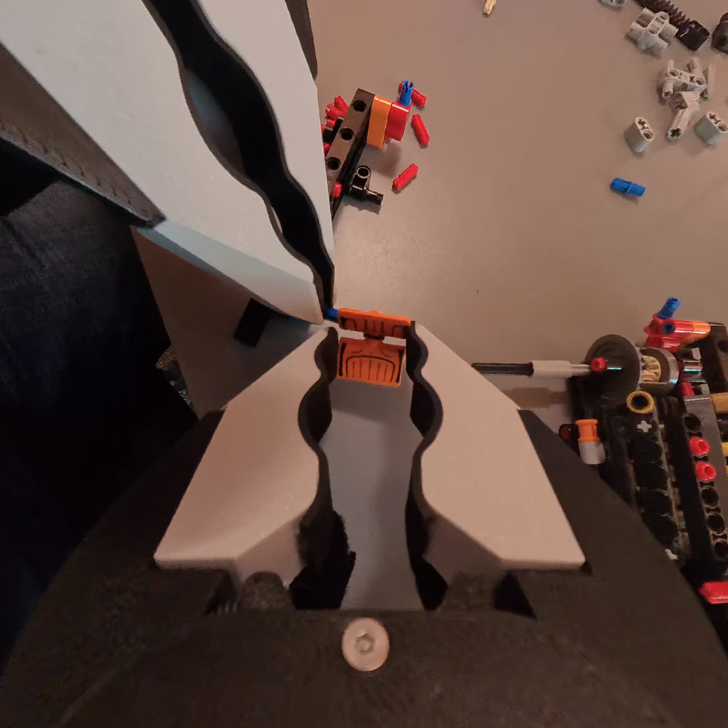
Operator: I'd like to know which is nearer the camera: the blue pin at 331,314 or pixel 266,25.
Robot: Pixel 266,25 sits closer.
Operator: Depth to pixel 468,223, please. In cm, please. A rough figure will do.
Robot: I'd say 19cm.
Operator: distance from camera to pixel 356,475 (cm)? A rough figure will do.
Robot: Looks like 15cm.
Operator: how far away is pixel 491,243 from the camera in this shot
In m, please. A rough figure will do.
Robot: 0.19m.
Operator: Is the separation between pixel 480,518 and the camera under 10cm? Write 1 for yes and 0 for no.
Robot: 1
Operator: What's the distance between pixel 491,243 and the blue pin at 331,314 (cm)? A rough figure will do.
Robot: The distance is about 9cm.
